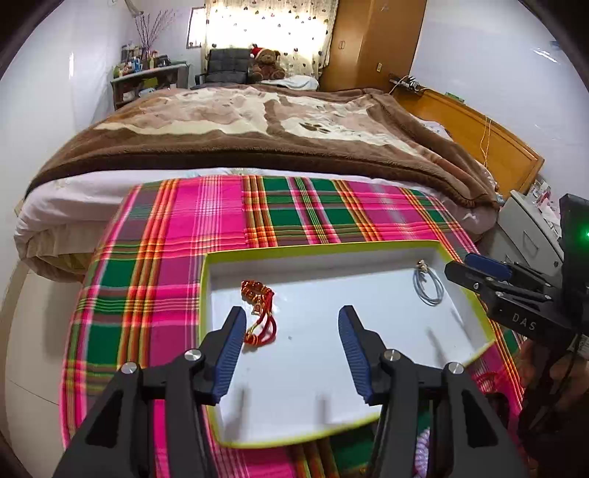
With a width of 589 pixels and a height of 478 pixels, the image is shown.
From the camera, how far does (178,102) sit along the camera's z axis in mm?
827

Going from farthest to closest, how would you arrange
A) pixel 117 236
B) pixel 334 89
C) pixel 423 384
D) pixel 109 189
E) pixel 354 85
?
pixel 334 89 → pixel 354 85 → pixel 109 189 → pixel 117 236 → pixel 423 384

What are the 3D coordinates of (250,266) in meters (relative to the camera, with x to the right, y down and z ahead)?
(-0.036, 0.012, 0.200)

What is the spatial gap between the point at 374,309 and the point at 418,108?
189.2 centimetres

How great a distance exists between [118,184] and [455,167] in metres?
1.072

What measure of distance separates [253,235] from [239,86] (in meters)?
1.635

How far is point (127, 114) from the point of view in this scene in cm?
57.2

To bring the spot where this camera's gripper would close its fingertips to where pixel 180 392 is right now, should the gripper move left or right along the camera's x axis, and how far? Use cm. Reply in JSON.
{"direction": "left", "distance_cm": 3.5}

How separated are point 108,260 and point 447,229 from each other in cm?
49.8

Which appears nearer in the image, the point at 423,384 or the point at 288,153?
the point at 423,384

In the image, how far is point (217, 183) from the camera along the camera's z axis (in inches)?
11.94

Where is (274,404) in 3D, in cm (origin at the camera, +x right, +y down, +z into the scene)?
(-1.2, 11.0, 13.7)

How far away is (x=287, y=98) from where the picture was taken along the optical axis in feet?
3.939

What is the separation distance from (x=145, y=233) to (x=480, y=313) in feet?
1.310

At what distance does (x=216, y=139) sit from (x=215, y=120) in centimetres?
33.7

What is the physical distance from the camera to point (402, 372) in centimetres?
6.5

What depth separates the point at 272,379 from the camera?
0.151 m

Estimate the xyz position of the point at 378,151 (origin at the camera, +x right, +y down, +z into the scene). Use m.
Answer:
(0.291, -0.339, 0.662)

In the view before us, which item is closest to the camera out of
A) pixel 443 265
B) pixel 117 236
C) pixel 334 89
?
pixel 117 236

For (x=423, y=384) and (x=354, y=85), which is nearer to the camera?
(x=423, y=384)

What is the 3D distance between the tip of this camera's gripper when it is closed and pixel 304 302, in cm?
7.2

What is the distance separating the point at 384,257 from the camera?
0.782 feet

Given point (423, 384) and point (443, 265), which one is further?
point (443, 265)

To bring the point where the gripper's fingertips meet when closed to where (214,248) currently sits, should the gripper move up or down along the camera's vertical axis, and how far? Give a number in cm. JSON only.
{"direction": "up", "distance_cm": 3.9}

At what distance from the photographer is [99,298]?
0.516ft

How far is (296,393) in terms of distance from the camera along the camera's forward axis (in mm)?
145

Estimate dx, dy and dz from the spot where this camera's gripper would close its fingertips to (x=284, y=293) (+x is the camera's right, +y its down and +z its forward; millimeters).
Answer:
(-6, 2, 74)
